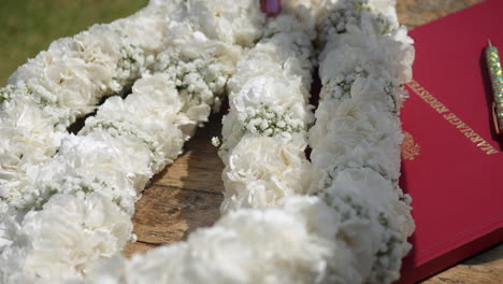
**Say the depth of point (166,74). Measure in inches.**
34.0in.

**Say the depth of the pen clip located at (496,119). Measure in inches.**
32.8in.

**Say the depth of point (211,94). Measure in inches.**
34.0in.

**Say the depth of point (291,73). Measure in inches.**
33.8in.

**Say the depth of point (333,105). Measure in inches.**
31.3in.

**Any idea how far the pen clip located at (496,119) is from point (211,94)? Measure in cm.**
30.3cm.

